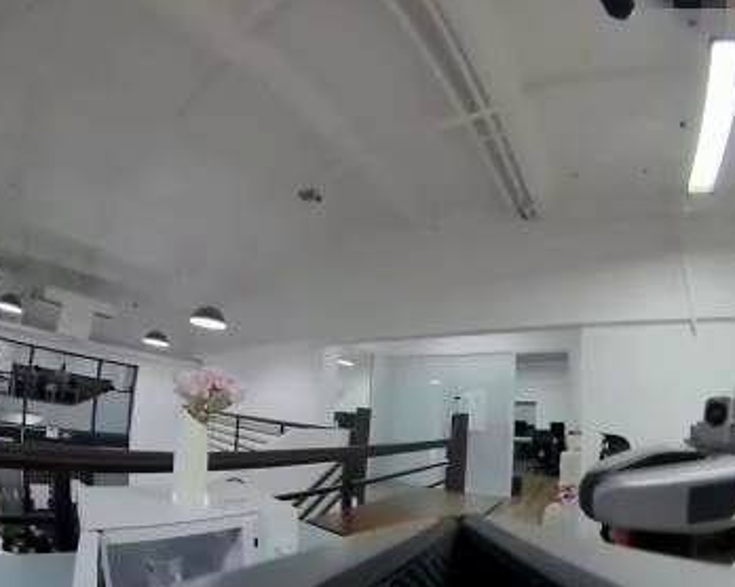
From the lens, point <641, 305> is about 217 cm away.
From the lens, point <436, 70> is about 197 cm away.
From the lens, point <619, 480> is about 10 cm away.
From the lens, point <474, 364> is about 492 cm away.
